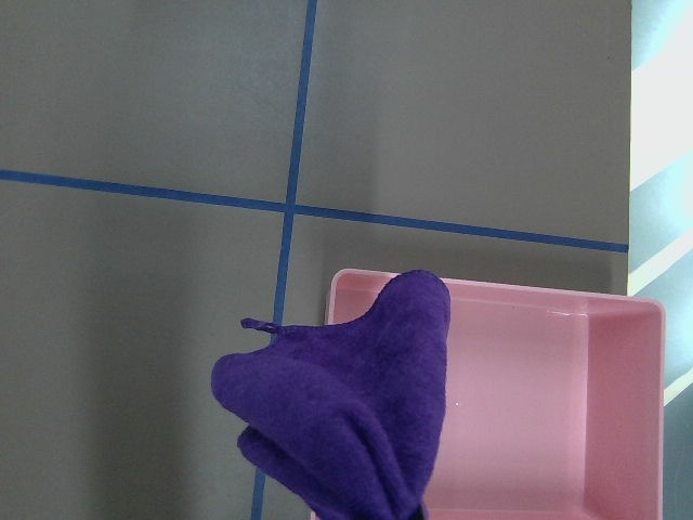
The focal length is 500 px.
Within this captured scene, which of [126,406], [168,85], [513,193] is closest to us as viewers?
[126,406]

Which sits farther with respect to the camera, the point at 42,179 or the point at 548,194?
the point at 548,194

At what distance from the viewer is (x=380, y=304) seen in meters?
0.288

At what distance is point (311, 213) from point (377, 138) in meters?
0.115

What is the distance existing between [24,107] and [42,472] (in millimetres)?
356

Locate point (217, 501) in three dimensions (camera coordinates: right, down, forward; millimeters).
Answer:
(-128, 238, 490)

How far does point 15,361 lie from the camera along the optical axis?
47.5 cm

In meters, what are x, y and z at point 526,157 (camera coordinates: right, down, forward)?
(0.209, -0.118, 0.586)

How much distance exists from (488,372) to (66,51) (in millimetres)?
558

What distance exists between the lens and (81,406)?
1.573 feet

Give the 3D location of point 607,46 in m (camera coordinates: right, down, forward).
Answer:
(0.324, -0.264, 0.621)

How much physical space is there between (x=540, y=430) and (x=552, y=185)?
278 millimetres

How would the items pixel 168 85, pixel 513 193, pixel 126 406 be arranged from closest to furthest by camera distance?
pixel 126 406, pixel 168 85, pixel 513 193

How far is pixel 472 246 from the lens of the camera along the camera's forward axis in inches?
22.17

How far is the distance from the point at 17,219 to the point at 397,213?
1.260ft

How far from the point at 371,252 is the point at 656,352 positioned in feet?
0.963

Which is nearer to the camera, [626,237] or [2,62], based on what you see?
[2,62]

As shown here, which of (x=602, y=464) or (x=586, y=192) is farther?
(x=586, y=192)

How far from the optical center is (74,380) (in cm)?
48.1

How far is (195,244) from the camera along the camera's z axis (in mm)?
514

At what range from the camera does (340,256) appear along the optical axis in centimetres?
53.7

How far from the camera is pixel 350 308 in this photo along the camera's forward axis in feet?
1.731

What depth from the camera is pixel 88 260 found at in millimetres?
496
